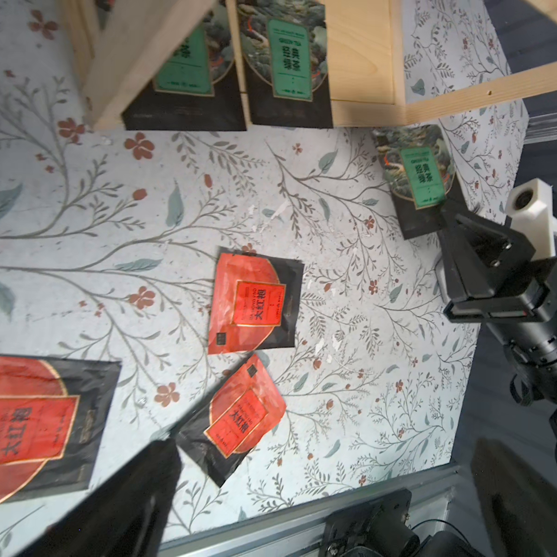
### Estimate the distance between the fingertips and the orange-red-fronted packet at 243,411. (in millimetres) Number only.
206

